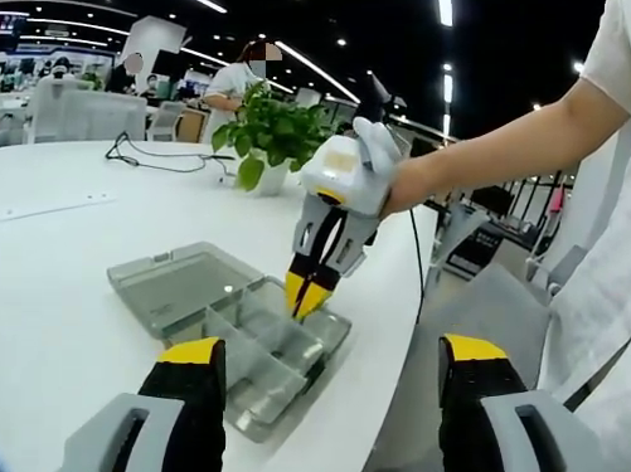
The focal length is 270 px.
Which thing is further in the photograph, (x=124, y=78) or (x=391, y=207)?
(x=124, y=78)

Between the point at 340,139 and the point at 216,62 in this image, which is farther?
the point at 216,62

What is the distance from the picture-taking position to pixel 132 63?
2.451 metres

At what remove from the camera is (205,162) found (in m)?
0.898

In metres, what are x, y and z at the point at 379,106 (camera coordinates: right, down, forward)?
(0.517, -1.058, 1.938)

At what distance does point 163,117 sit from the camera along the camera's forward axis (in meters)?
2.276

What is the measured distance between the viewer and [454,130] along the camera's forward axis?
497.2 cm

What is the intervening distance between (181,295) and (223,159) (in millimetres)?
899

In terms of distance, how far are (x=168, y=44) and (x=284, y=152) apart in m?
5.415

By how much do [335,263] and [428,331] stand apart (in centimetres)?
20.9

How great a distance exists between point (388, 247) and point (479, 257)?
2.564 metres

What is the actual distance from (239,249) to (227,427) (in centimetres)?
31.1

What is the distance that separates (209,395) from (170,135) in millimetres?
3234

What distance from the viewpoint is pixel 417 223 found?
3.679 ft

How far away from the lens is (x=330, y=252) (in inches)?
10.45

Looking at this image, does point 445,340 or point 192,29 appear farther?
point 192,29

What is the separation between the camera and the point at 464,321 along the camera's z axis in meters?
0.298

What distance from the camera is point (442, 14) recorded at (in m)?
1.786

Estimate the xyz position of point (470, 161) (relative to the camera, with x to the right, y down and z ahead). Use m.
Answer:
(0.172, -0.082, 0.251)

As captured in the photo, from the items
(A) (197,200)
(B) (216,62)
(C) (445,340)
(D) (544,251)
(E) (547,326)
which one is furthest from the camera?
(B) (216,62)

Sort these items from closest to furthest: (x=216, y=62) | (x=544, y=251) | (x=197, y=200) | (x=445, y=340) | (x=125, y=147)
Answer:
(x=445, y=340), (x=197, y=200), (x=125, y=147), (x=544, y=251), (x=216, y=62)

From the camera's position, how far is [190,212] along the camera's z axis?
50.3 centimetres

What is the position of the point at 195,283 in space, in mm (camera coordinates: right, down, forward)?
(-141, 57, 288)
